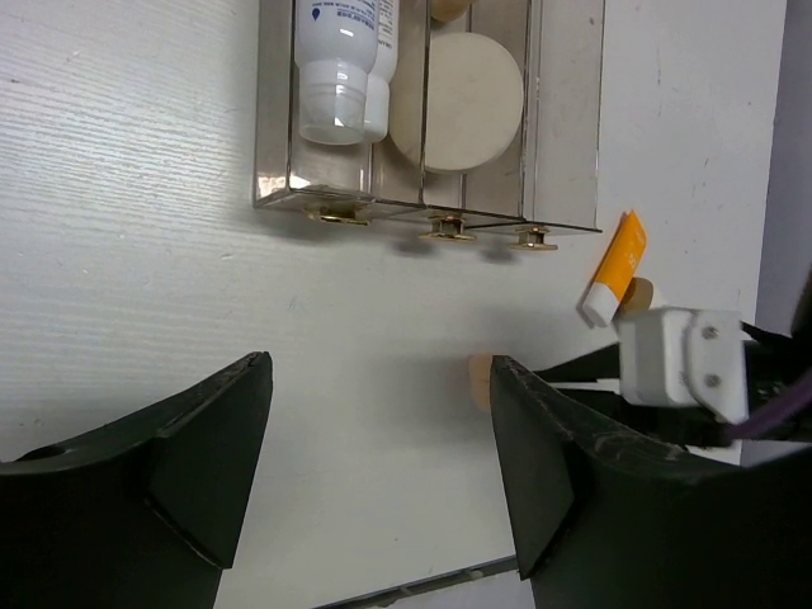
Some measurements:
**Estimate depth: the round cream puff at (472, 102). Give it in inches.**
12.4 in

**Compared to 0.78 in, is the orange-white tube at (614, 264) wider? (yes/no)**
yes

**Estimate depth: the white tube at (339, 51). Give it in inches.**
9.2 in

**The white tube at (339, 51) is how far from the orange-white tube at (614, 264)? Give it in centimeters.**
33.0 cm

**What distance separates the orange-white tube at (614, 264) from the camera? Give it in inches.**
18.0 in

